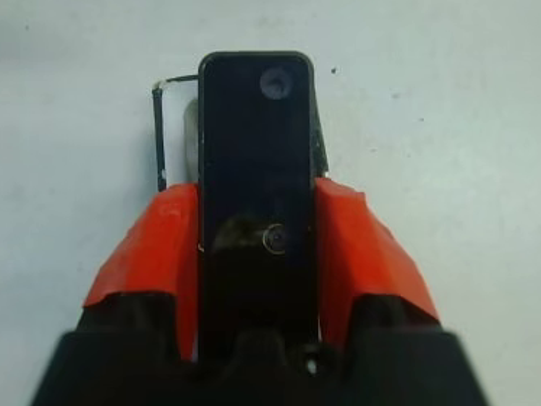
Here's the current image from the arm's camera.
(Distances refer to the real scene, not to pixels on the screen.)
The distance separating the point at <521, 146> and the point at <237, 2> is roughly 4.6 inches.
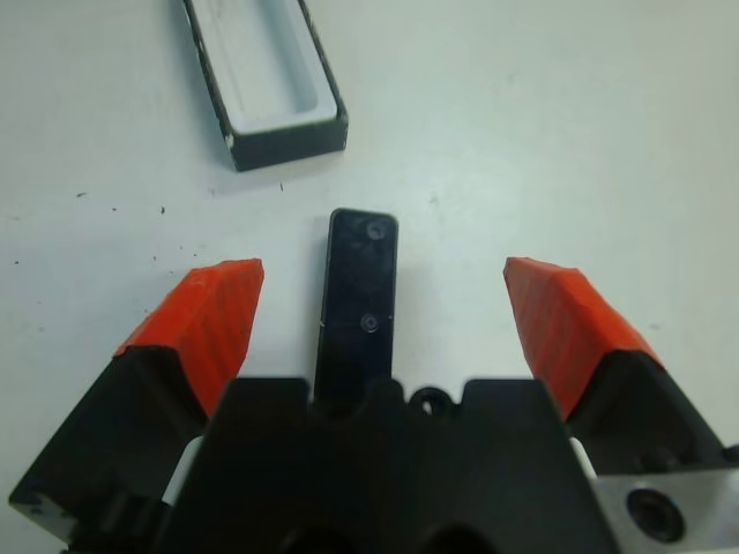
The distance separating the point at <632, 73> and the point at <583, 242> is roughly 4.5 inches.
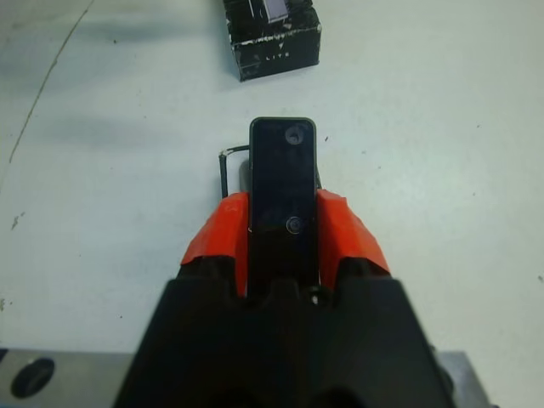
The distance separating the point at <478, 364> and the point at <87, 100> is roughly 11.0 inches.
